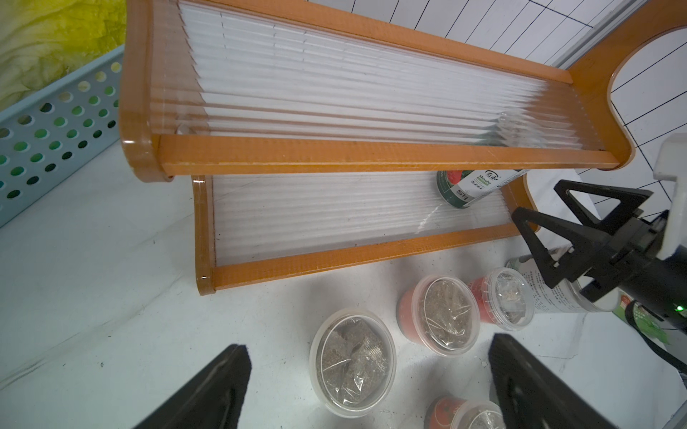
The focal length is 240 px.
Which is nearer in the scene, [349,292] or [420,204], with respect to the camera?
[349,292]

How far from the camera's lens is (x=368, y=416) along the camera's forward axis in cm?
25.6

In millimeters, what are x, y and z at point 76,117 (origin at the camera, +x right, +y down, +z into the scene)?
(-234, -78, 203)

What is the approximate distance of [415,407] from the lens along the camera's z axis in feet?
0.906

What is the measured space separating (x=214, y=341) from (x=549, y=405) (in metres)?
0.255

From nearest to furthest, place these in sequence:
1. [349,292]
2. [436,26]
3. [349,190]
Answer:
[349,292] → [349,190] → [436,26]

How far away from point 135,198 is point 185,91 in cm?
16.9

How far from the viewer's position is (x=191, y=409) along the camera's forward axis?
0.063m

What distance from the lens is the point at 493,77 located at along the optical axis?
261 millimetres

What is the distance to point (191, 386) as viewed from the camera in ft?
0.224

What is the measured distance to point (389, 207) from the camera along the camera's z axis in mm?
347

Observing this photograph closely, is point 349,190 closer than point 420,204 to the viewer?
Yes

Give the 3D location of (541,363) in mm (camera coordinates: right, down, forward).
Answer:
(58, 43, 74)

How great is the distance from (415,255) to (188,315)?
272mm

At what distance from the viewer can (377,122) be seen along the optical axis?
19.6 cm

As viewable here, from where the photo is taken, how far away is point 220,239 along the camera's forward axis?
0.838ft

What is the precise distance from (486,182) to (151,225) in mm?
380

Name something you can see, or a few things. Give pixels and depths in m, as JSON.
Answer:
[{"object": "white-labelled jar", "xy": [553, 297], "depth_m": 0.311}]
